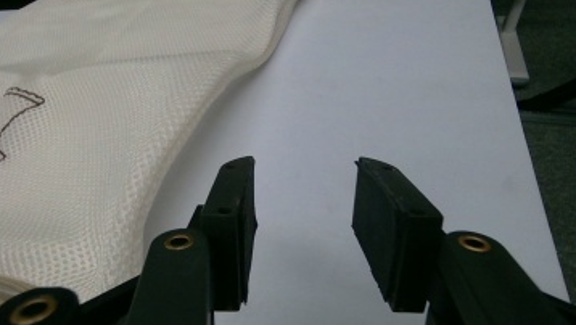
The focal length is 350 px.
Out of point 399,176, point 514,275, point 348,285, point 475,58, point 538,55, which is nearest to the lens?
point 514,275

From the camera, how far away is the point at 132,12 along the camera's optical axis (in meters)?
0.410

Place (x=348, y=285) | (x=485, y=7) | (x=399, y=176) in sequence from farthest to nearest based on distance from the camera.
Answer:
(x=485, y=7) → (x=348, y=285) → (x=399, y=176)

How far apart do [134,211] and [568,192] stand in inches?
42.40

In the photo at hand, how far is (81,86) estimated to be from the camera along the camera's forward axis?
0.273 meters

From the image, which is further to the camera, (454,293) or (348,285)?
(348,285)

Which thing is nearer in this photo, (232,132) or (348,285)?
(348,285)

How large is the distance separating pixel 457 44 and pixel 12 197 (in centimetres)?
34.5

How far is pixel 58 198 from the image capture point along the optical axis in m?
0.217

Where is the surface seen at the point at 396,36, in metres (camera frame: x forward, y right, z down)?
(0.305, 0.092, -0.108)

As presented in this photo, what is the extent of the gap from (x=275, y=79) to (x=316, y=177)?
109 millimetres

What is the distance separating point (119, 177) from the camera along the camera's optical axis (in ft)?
0.690

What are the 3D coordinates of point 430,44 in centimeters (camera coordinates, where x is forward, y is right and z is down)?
(29.1, 11.5, -9.6)

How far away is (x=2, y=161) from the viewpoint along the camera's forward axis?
0.247 m

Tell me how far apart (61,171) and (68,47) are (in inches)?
7.89

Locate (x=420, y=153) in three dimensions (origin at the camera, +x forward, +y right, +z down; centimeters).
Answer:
(21.1, 7.9, -0.5)

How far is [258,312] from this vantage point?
0.156 m

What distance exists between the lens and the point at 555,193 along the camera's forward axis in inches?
35.90

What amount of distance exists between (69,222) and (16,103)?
5.47 inches

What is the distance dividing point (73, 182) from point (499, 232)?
0.825 ft

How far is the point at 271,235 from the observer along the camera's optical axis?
18.4cm

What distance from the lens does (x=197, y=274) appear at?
2.38 inches

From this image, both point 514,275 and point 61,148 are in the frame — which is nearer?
point 514,275
